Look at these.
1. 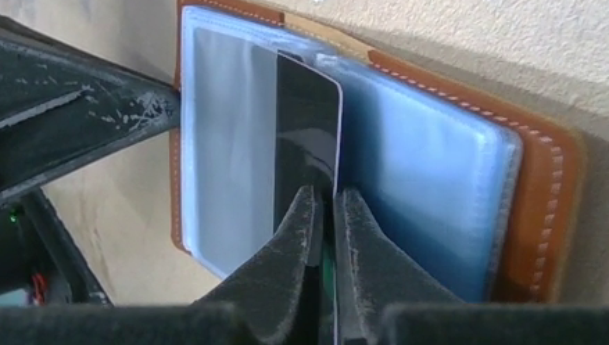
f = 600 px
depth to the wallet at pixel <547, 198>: 4.2 inches
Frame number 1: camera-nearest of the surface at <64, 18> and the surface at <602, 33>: the surface at <602, 33>
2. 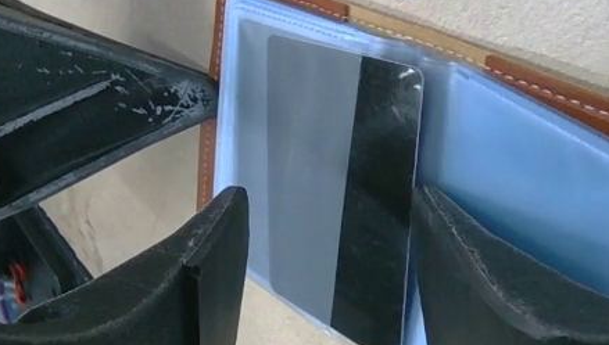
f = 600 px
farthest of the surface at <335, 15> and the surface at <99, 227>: the surface at <99, 227>
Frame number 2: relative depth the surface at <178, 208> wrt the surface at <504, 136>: 5.4 inches
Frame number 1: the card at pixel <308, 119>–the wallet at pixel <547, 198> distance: 2.6 inches
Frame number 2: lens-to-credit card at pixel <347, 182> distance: 6.4 inches
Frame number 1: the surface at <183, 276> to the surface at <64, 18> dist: 6.5 inches
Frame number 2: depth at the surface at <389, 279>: 6.4 inches
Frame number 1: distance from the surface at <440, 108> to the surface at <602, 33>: 1.3 inches
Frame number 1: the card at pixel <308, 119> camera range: 6.0 inches
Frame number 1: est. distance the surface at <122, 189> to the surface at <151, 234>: 1.4 inches
